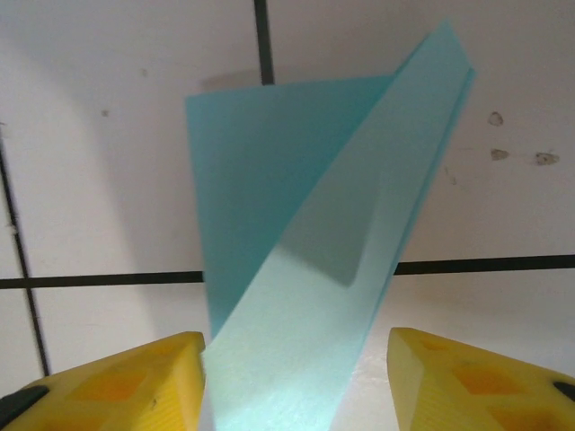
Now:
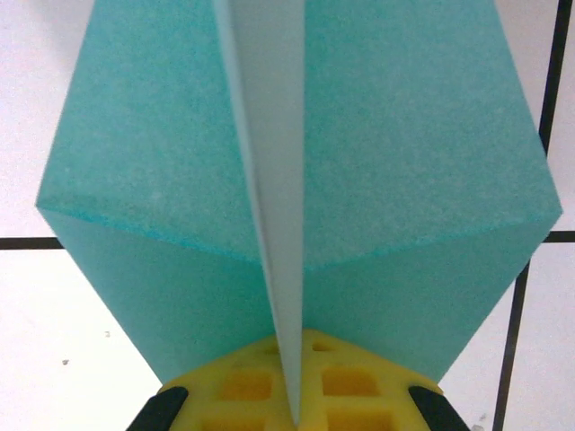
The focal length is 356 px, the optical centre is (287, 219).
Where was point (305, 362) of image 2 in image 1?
on the gripper
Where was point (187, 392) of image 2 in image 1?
on the gripper
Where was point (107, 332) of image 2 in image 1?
[143, 69]
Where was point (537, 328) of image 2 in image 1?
out of view
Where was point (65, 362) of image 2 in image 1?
[104, 112]
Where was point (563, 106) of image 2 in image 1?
out of view
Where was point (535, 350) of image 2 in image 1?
out of view
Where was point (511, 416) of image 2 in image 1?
out of view
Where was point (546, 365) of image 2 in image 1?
out of view
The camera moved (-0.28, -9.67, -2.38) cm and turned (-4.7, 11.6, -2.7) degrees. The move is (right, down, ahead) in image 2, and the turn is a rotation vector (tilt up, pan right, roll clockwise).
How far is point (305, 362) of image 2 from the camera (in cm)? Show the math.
Match in image 1: it moves with the camera, so can't triangulate
Estimated depth ≈ 7.2 cm
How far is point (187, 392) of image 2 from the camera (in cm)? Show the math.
Match in image 1: it moves with the camera, so can't triangulate
Estimated depth ≈ 6.3 cm
